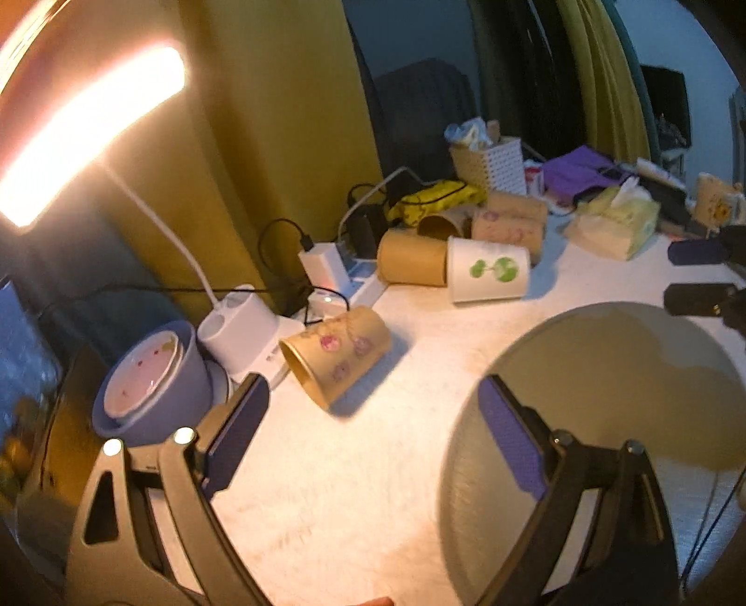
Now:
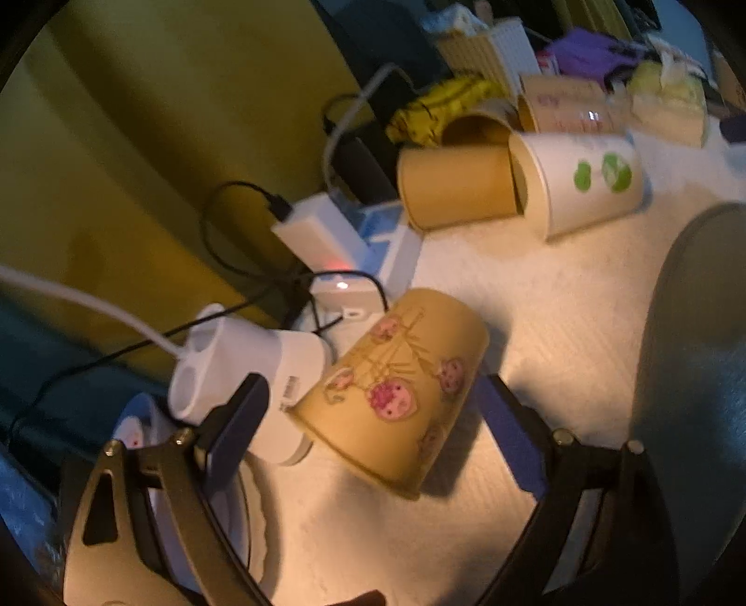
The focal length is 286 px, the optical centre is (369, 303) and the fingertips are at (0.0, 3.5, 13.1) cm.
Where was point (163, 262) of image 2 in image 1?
[229, 248]
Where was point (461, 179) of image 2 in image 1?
[414, 256]
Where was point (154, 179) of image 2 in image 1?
[237, 197]
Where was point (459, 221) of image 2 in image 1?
[412, 282]
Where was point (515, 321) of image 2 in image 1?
[416, 342]
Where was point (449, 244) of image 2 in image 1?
[400, 294]
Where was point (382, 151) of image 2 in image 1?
[378, 226]
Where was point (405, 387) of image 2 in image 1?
[338, 340]
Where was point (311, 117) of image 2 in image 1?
[342, 192]
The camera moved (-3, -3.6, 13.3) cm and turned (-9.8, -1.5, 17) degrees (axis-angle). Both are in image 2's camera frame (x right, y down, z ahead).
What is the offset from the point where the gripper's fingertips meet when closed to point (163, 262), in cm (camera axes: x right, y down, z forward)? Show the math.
In image 1: (229, 248)
Lens distortion: too large to triangulate
Depth by eye ≈ 16.0 cm
Right of the camera ≈ -14.4 cm
Down from the camera ≈ -2.8 cm
From the fingertips = (right, down, depth) - fingertips = (-14.4, -2.8, 16.0) - (0.0, 3.5, 13.1) = (-14.4, -6.3, 2.9) cm
If I closed now, would that point be between the fingertips? no
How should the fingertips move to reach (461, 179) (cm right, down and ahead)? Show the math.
In image 1: (414, 256)
Lens distortion: too large to triangulate
Depth by eye ≈ 17.8 cm
Right of the camera ≈ 6.4 cm
Down from the camera ≈ -8.6 cm
From the fingertips = (right, down, depth) - fingertips = (6.4, -8.6, 17.8) - (0.0, 3.5, 13.1) = (6.4, -12.1, 4.7) cm
If I closed now, would that point be between the fingertips? no
